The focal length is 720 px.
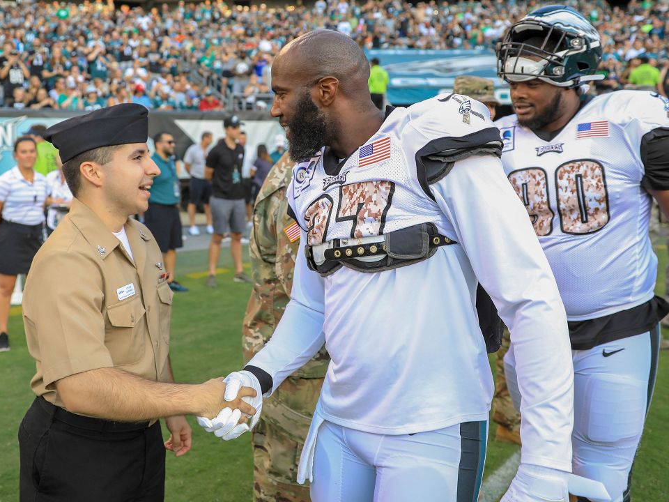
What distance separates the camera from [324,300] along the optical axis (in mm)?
2393

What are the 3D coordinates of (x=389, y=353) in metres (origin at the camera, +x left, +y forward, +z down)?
(-0.16, 2.04, 0.29)

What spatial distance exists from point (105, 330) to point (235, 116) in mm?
8255

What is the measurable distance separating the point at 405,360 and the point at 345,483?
44 cm

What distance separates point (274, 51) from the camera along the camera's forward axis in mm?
24062

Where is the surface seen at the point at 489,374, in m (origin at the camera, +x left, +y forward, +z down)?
(-0.45, 2.11, 0.36)

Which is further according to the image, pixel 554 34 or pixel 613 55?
pixel 613 55

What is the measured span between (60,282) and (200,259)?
9527mm

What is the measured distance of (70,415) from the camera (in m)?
2.43

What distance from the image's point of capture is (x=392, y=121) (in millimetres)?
2118

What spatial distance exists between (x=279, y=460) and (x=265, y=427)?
17 centimetres

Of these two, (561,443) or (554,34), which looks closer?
(561,443)

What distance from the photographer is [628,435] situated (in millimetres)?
2878

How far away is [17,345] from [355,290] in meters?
5.82

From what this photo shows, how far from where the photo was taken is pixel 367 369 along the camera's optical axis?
208cm

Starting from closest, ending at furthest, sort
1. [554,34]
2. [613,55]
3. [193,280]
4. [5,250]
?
[554,34] → [5,250] → [193,280] → [613,55]

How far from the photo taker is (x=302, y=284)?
2.45 metres

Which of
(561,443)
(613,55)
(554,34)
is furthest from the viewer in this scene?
(613,55)

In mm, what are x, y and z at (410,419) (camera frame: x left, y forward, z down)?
(-212, 2011, 469)

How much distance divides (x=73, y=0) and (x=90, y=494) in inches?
1500

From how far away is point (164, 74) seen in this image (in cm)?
2128

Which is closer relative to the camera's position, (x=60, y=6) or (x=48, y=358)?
(x=48, y=358)

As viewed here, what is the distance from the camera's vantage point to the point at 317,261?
7.32 feet
